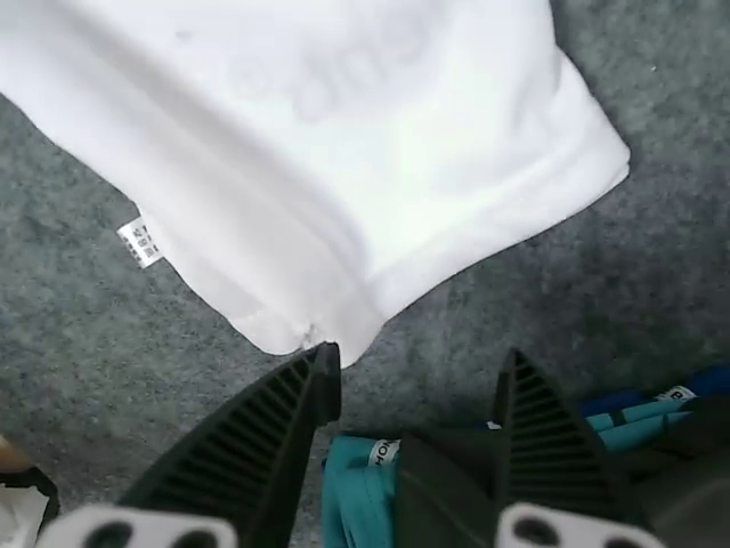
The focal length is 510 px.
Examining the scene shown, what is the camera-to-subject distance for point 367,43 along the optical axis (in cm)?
15.1

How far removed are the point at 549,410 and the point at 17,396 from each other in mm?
217

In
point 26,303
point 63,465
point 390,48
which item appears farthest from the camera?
point 63,465

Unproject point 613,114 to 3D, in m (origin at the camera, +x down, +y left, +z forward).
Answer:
(-0.049, -0.072, 0.157)

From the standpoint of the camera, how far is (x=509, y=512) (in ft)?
0.251

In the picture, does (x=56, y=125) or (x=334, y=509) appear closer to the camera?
(x=56, y=125)

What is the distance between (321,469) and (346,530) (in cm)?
4.0

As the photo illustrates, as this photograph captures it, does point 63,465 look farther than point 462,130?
Yes

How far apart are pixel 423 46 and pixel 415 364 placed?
0.372 feet

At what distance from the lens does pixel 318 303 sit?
0.186 m

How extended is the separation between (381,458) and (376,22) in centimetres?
15.1

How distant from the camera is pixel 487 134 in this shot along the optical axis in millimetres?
161

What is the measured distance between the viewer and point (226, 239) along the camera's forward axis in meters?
0.174

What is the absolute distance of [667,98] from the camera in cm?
15.4

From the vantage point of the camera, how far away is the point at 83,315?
196 millimetres

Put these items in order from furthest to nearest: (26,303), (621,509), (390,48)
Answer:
(26,303) → (390,48) → (621,509)

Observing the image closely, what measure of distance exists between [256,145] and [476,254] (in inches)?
3.23

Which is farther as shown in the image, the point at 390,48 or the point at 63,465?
the point at 63,465

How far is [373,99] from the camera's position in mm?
157

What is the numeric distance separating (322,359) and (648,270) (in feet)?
0.404

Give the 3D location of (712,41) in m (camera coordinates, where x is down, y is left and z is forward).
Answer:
(-0.067, -0.097, 0.147)

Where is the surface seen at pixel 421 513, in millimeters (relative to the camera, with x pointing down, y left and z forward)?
(80, -15, 172)

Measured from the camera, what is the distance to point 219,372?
0.673ft
